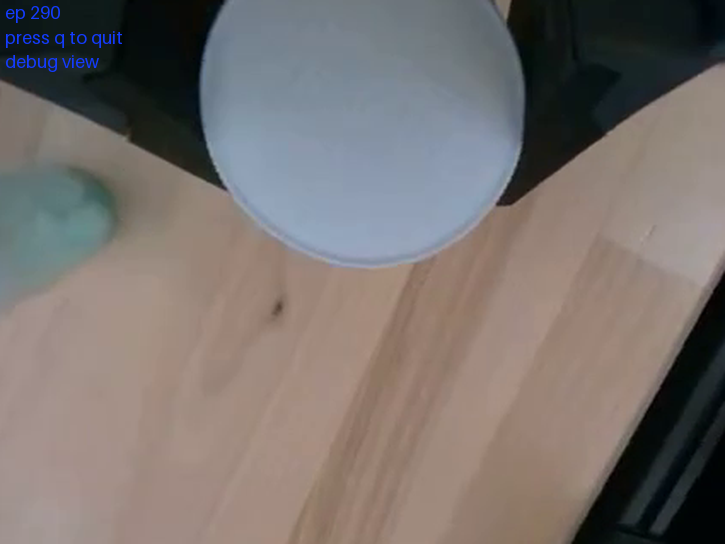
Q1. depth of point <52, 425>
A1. 5.7 inches from the camera.

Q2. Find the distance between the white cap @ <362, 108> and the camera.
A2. Estimated at 2.9 inches.

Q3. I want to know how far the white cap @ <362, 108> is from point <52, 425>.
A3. I get 4.7 inches.

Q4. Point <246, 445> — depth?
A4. Approximately 5.8 inches.

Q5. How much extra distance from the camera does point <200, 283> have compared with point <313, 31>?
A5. 2.5 inches farther.

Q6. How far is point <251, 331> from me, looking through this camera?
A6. Around 5.5 inches.

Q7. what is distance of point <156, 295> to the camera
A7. The camera is 5.4 inches from point <156, 295>.

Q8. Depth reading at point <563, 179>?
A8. It's 5.2 inches away.

